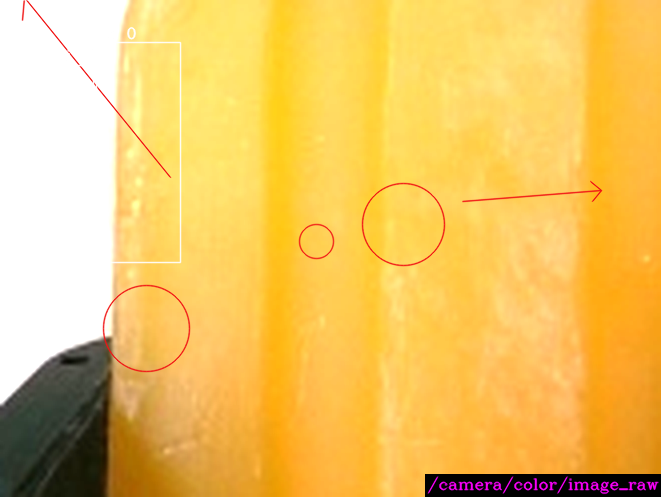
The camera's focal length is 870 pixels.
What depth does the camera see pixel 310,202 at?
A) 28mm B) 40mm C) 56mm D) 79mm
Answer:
D
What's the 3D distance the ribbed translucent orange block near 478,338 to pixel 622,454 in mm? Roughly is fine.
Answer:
17mm.
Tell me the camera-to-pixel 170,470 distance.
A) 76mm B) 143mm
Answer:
A
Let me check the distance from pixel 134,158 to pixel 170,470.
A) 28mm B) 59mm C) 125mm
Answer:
A
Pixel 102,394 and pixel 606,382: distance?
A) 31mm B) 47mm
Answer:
B
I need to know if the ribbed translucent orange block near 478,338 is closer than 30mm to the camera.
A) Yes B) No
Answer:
B
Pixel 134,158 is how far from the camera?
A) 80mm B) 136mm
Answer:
A
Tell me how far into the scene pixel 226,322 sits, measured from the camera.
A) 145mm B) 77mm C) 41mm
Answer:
B
